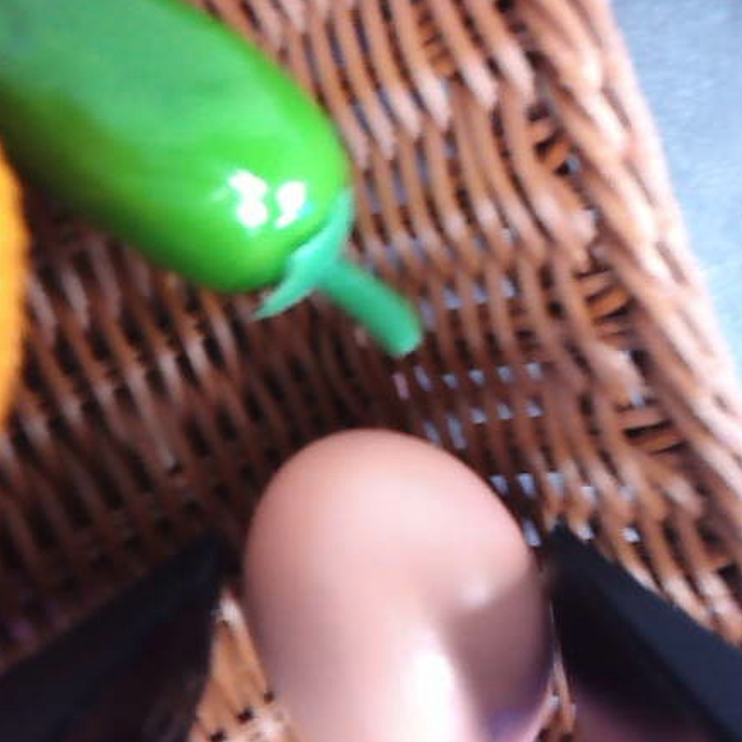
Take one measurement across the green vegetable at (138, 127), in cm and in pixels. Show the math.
True size ~ 3.0 cm
Opposite edges: (80, 213), (214, 19)
Apparent size = sqrt((214 - 80)**2 + (213 - 19)**2) = 236 px
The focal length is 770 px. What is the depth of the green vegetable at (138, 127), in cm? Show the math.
Distance from the camera = focal length * true size / apparent size = 770 * 3.0 / 236 = 9.8 cm
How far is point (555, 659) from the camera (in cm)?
11.8
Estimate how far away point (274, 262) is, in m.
0.101
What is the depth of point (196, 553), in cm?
11.5
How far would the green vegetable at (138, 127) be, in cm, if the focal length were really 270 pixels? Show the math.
Distance from the camera = focal length * true size / apparent size = 270 * 3.0 / 236 = 3.4 cm
